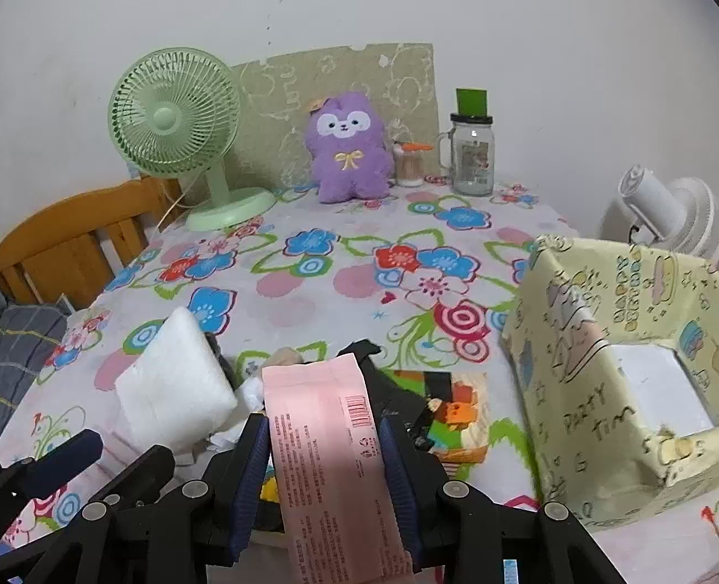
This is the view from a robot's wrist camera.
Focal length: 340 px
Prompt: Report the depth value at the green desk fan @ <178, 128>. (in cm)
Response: Around 40.2 cm

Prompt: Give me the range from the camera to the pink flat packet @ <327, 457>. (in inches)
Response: Around 4.1 in

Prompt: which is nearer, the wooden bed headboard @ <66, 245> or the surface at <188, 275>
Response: The surface at <188, 275>

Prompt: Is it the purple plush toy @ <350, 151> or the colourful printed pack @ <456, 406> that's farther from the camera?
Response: The purple plush toy

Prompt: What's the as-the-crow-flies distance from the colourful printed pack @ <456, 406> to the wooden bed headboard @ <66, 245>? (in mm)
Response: Around 1011 mm

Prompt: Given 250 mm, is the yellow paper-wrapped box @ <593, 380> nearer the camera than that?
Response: Yes

